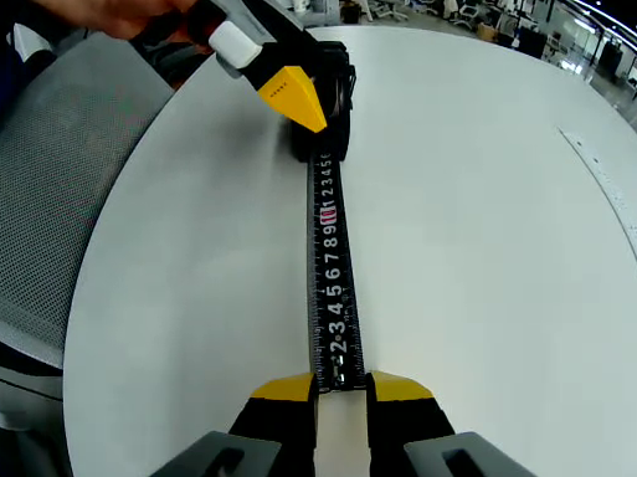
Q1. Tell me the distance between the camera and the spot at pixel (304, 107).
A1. 15.1cm.

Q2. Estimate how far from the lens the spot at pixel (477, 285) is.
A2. 14.1cm.

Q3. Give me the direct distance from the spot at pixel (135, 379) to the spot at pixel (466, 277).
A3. 22.9cm.

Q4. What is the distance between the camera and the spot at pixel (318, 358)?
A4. 11.4cm.

